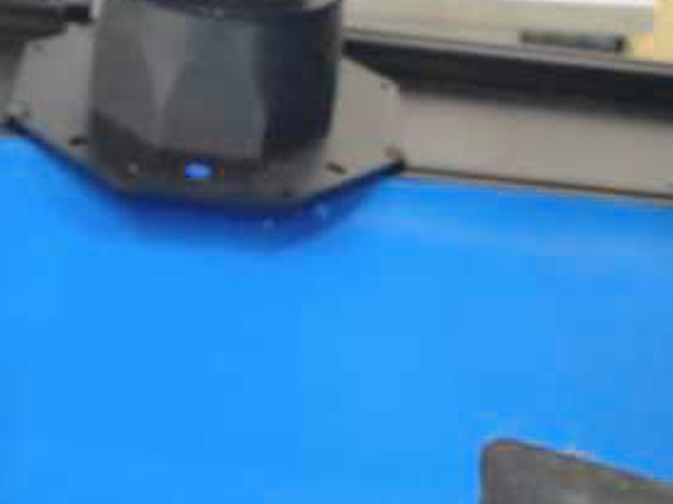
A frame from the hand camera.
Who's farther from the camera here, the spot at pixel [354, 15] or the spot at pixel [479, 249]?
=> the spot at pixel [354, 15]
Depth reading at the spot at pixel [547, 98]? Roughly is fine.
=> 916 mm
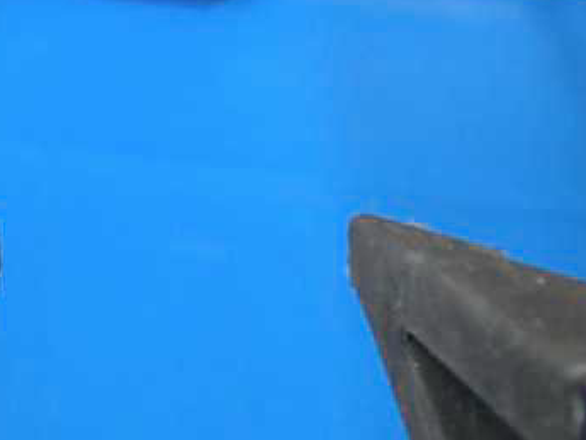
Who's farther from the camera here, the spot at pixel [469, 65] or the spot at pixel [206, 291]?
=> the spot at pixel [469, 65]
Depth reading at the spot at pixel [512, 204]? Roughly is fine.
=> 606 mm
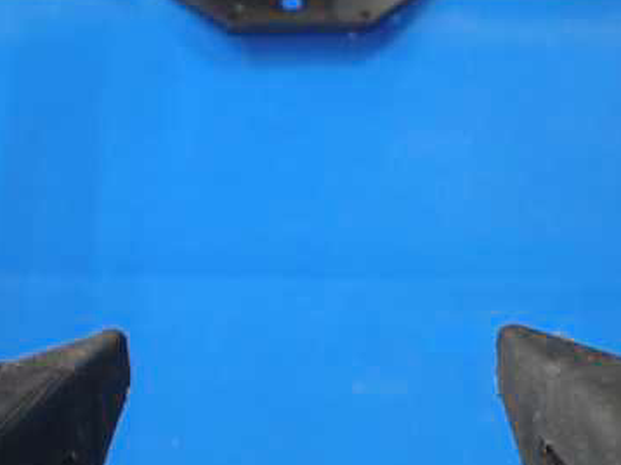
Who's farther from the camera here, the spot at pixel [352, 42] or the spot at pixel [481, 396]?
=> the spot at pixel [352, 42]
Depth reading at the spot at pixel [255, 155]? Roughly is fine.
=> 613 mm
